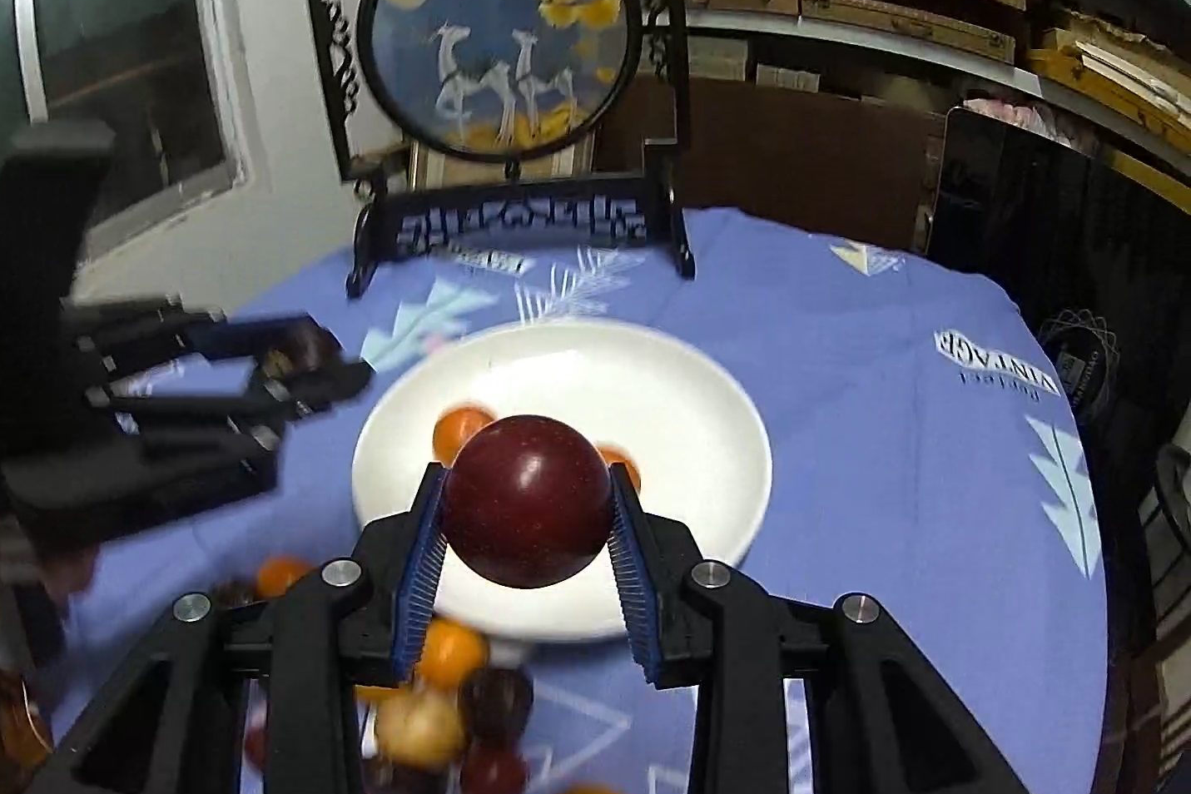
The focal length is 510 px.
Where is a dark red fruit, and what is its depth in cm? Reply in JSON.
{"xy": [527, 511], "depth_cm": 9.6}
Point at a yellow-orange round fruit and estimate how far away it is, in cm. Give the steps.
Position in the image: (449, 429)
Opposite edges: (434, 452), (479, 406)
Size in pixels = √((479 − 434)² + (452 − 406)²) = 64 px
Real size ≈ 4.0 cm
Distance from the camera = focal length × real size / size in pixels = 510 × 4.0 / 64 = 31.9 cm
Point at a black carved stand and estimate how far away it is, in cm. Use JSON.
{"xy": [619, 207], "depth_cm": 57.9}
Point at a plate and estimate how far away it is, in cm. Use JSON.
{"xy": [633, 387], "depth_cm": 37.7}
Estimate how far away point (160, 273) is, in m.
1.091
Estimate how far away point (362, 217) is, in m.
0.567
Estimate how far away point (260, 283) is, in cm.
135.7
